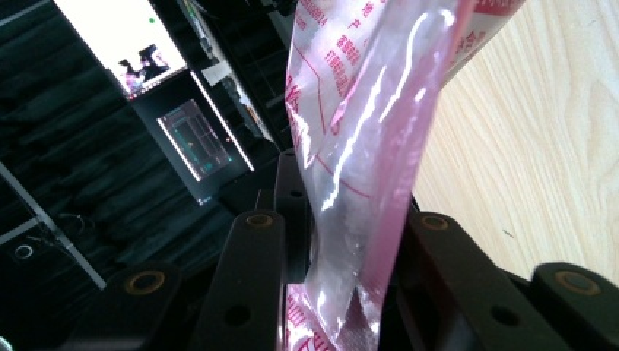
Of pixel (488,68) and pixel (117,228), which lies nearer to the camera?
pixel (488,68)
Give the depth of pixel (51,16) relative to the camera. (Unit: meters)
approximately 1.91 m
Depth reading at pixel (184,202)? (Unit: meters)
approximately 2.21 m
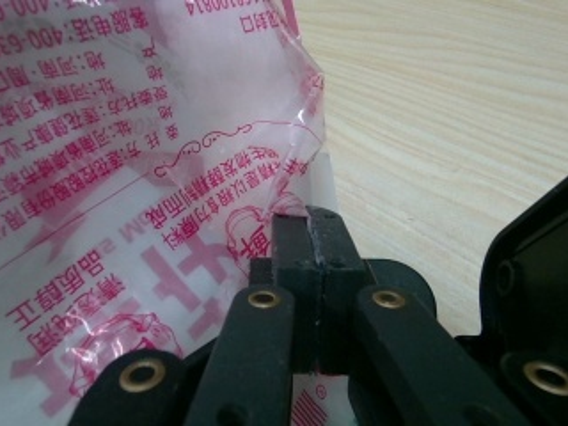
Of pixel (407,183) and pixel (476,286), which lies nearer to the camera?
pixel (476,286)
Give the depth of pixel (510,316) relative to the camera. (Unit: meters)
approximately 0.10 m
Depth reading at pixel (251,313)? (Unit: meters)
approximately 0.07 m
